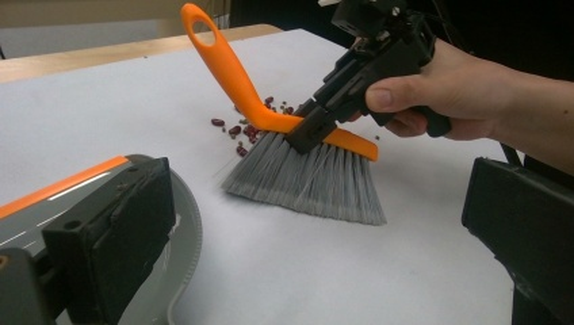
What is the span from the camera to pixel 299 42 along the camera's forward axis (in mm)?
612

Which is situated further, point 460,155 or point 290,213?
point 460,155

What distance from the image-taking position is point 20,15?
3.836 feet

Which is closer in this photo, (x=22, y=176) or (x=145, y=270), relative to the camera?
(x=145, y=270)

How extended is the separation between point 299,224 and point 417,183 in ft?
0.507

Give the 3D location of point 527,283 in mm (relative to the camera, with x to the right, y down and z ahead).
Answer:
(58, 29, 70)

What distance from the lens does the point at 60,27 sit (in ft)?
4.215

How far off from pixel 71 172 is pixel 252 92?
0.529 feet

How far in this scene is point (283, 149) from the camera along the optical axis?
0.249 metres

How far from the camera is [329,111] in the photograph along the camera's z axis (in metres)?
0.232

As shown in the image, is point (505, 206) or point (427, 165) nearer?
point (505, 206)

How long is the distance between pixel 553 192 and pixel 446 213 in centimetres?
25.1

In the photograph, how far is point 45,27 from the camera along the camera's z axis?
1248 millimetres

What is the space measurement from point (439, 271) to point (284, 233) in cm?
12.8

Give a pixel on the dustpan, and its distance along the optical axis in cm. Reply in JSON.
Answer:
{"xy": [27, 226], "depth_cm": 18.8}

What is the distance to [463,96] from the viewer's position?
22.1 centimetres

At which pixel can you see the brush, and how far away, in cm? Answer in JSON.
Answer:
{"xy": [305, 176], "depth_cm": 25.5}

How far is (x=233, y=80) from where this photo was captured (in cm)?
23.1

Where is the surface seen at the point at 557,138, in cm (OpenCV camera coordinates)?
(21.8, -1.9, 23.5)
